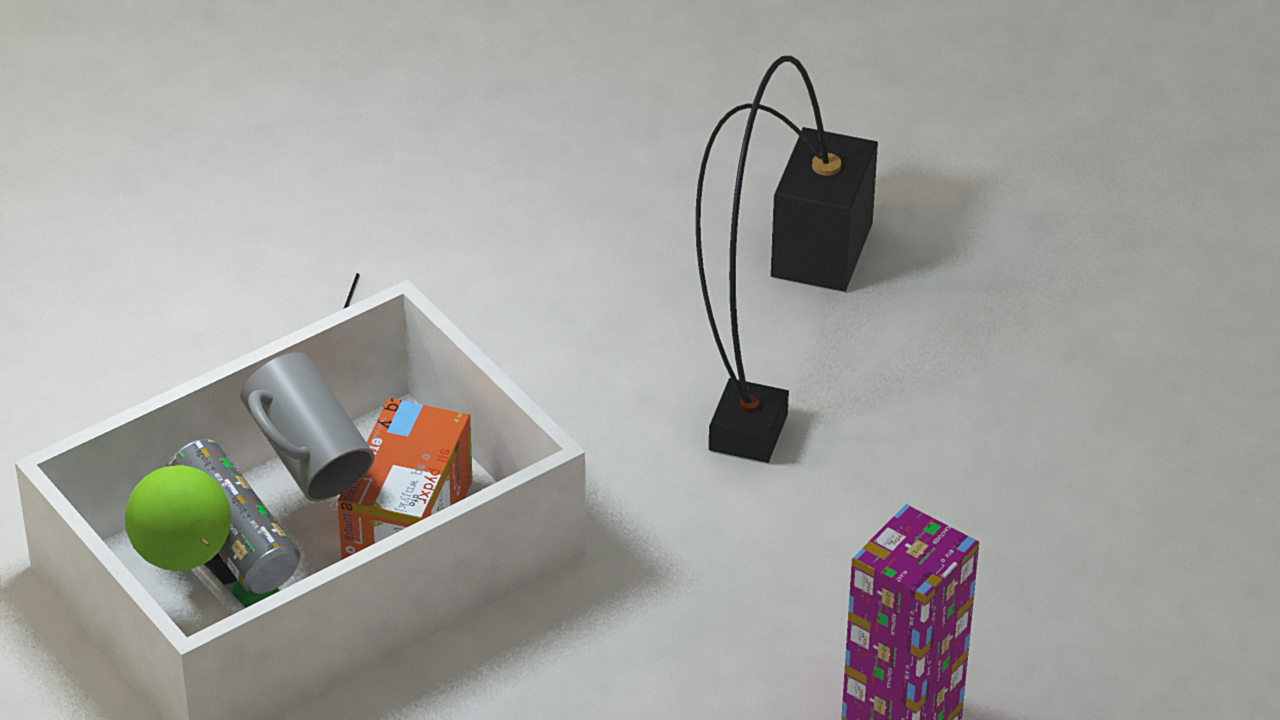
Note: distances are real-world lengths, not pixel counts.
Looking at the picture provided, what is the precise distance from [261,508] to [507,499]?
0.199m

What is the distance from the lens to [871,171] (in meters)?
3.285

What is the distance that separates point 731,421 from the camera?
3113mm

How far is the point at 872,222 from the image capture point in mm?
3350

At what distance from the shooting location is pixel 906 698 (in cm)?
281.4

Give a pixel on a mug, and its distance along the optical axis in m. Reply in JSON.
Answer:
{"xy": [307, 426], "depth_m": 2.934}

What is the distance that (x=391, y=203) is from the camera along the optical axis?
3372 millimetres

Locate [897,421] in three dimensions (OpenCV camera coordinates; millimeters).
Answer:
(223, 53, 3162)

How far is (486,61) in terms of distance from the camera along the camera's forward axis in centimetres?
352.8

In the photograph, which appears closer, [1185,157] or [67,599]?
[67,599]

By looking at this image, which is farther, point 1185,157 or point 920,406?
point 1185,157

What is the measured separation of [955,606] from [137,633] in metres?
0.640

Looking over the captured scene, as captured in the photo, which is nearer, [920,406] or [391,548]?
[391,548]

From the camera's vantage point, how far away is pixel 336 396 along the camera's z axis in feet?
10.247

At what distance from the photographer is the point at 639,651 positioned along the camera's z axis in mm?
2962

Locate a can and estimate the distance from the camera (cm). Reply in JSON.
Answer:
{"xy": [250, 525], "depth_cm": 292.3}

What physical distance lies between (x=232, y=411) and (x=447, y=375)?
0.185 m

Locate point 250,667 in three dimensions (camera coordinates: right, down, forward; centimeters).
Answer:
(-30.4, 24.0, 285.4)

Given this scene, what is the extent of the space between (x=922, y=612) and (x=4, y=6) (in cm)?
130.5
